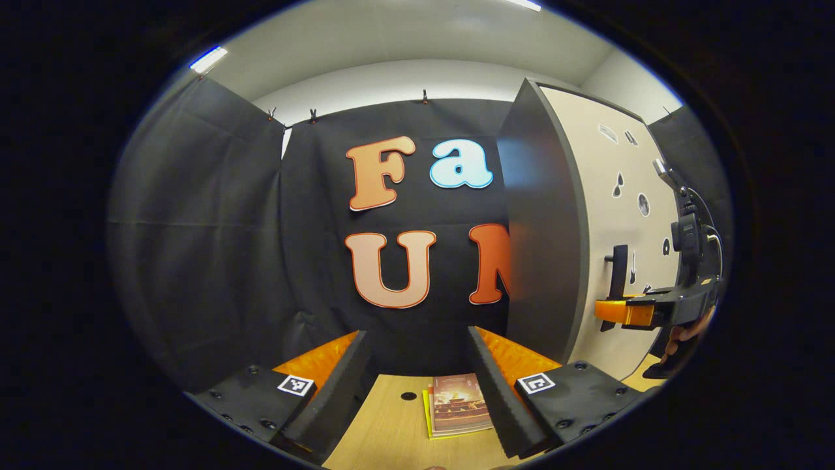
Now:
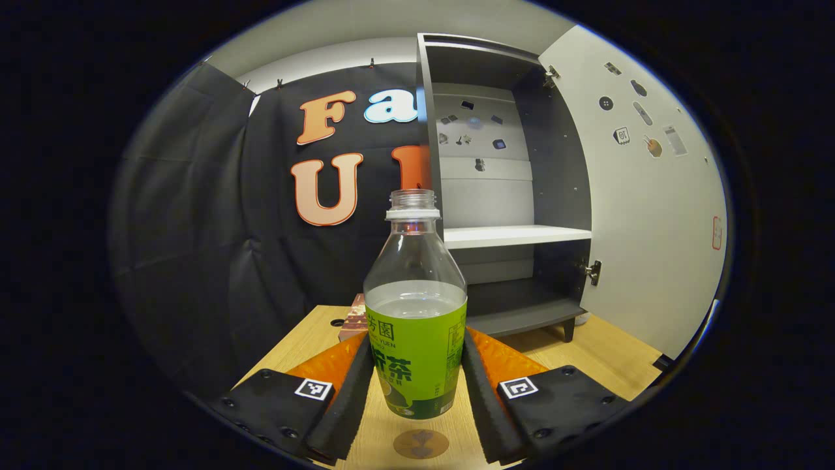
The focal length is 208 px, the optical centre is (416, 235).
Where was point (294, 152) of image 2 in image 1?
[347, 218]
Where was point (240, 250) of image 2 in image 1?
[289, 323]
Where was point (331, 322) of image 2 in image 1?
[402, 396]
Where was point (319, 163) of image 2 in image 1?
[382, 238]
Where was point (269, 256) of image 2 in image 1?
[323, 329]
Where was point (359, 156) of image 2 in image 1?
[431, 236]
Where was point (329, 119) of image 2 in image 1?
[386, 177]
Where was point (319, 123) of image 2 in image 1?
[375, 182]
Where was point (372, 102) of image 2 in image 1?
[436, 156]
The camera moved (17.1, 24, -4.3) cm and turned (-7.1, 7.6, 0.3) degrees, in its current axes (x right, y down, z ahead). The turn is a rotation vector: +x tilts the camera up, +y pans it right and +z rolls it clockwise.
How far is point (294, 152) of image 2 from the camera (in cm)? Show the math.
In image 1: (347, 218)
Lens distortion: too large to triangulate
Depth ≈ 69.7 cm
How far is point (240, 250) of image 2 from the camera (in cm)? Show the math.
In image 1: (289, 323)
Lens distortion: too large to triangulate
Depth ≈ 64.3 cm
